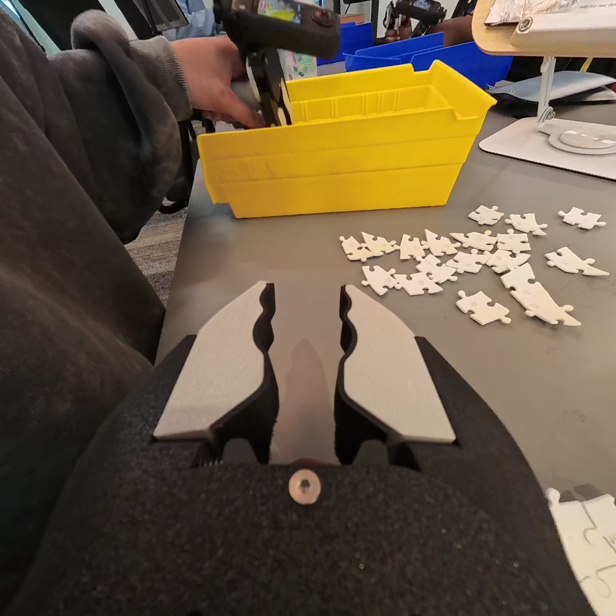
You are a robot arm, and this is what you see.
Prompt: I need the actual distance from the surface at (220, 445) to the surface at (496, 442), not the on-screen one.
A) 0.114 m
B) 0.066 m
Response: B

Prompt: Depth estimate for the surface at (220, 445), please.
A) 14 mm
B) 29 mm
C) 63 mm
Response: C

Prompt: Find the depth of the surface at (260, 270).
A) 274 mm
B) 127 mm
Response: A

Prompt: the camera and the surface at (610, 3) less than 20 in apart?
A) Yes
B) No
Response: A

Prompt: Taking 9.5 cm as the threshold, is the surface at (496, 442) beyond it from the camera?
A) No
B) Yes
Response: A

